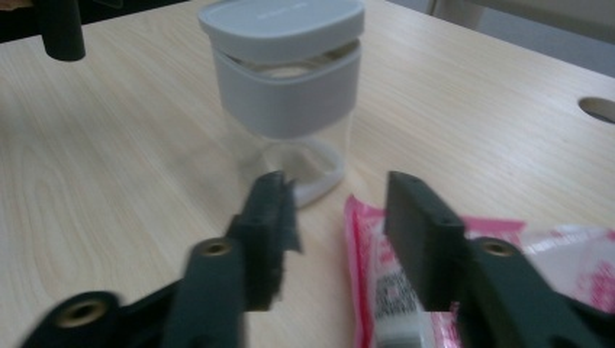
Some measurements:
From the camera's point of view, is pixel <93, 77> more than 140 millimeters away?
Yes
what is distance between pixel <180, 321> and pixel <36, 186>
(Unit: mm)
258 millimeters
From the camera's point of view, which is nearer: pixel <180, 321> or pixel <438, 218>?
Pixel <180, 321>
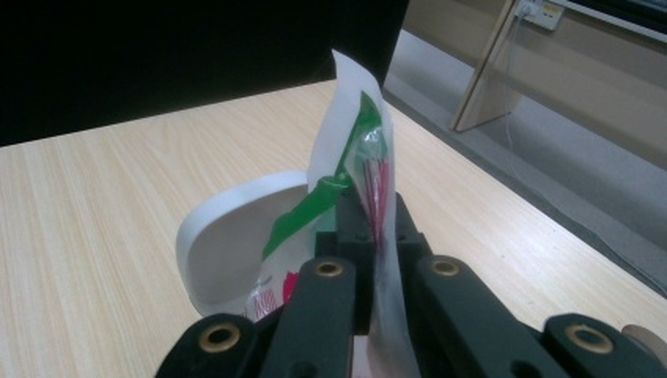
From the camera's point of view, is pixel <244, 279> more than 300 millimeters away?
No
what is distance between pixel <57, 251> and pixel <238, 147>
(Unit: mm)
212 millimeters
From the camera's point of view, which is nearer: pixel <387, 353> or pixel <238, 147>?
Pixel <387, 353>
